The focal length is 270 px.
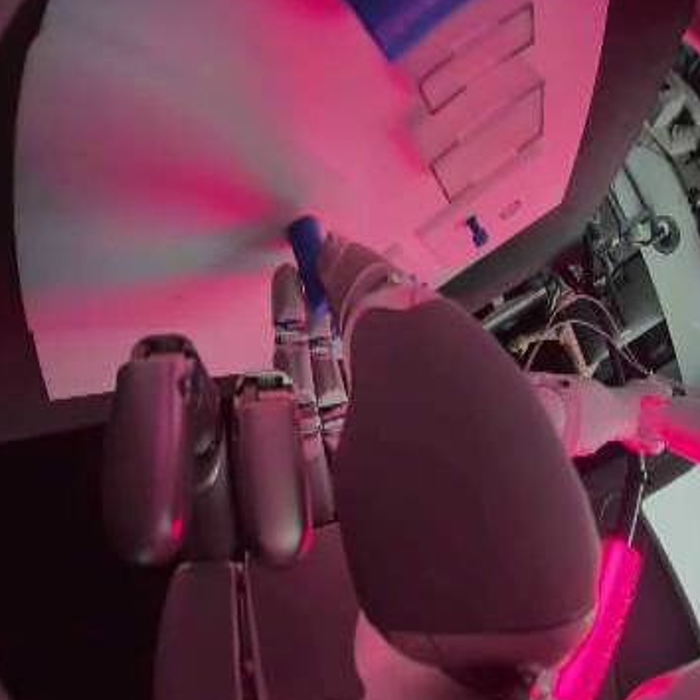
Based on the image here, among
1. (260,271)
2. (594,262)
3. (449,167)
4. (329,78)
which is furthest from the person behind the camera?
(594,262)

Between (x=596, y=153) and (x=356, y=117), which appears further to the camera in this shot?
(x=596, y=153)

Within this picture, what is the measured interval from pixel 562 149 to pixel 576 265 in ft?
1.826

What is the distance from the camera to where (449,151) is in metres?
0.107

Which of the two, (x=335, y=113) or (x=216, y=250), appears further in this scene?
(x=216, y=250)

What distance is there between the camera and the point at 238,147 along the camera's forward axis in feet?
0.291

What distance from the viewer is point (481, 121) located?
98 millimetres

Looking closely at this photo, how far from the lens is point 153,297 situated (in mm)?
127

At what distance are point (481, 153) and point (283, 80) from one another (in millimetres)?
103

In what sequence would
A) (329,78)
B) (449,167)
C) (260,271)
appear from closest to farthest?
(329,78) → (449,167) → (260,271)

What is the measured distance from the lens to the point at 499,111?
9.4cm

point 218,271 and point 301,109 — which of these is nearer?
point 301,109

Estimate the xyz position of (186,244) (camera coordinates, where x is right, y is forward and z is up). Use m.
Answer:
(-0.080, 0.114, 0.041)

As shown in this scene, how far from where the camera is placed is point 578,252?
19.49 inches

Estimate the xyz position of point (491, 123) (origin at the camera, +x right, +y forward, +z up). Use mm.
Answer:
(66, 100, 90)

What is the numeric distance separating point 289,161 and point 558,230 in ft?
1.522

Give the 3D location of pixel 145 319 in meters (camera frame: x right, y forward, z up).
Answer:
(-0.126, 0.137, 0.016)

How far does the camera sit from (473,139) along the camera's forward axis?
107 millimetres

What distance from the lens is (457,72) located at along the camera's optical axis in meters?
0.078

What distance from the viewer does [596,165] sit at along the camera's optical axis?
196 mm

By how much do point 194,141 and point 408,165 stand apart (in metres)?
0.109

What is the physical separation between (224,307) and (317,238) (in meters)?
0.085

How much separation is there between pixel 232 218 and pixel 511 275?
0.546 meters
